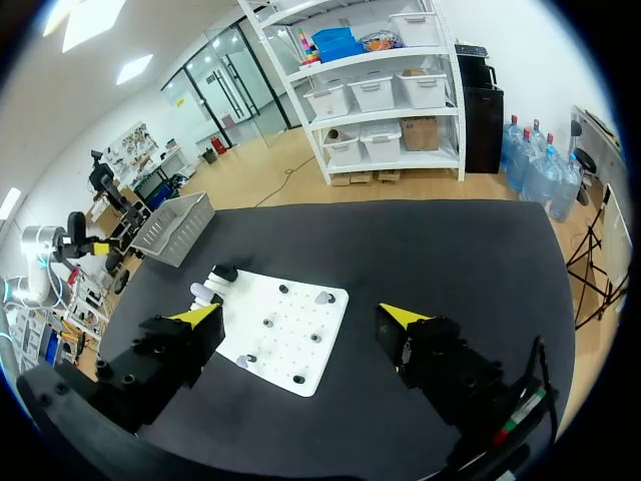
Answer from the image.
How far into the scene is the case at pixel 206,293, counting from the camera?
[a] 162 millimetres
[b] 1312 millimetres
[c] 325 millimetres
[d] 653 millimetres
=> c
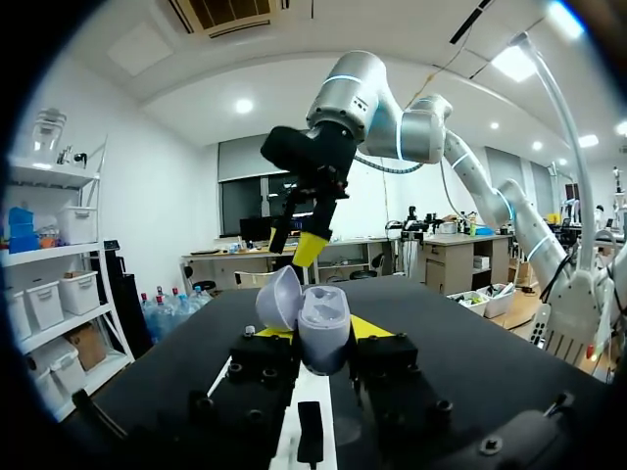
How far into the scene is the surface at 190,205, counting from the camera?
[a] 2503 millimetres
[b] 4037 millimetres
=> a
